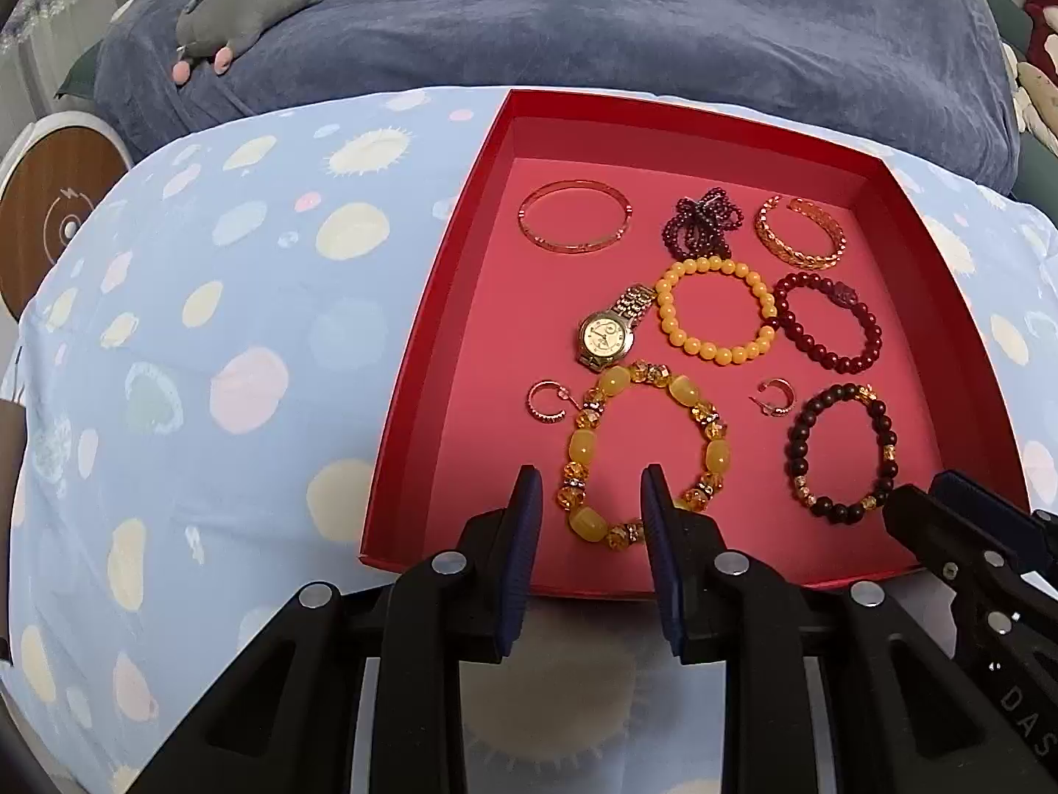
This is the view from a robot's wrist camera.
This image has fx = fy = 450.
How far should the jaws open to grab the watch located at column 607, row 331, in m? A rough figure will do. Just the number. 0.02
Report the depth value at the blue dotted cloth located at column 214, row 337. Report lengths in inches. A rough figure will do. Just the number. 7
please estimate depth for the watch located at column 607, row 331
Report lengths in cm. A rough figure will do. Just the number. 19
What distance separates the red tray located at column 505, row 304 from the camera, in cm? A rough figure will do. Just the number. 20
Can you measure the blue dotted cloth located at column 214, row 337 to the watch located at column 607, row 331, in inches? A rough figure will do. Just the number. 8
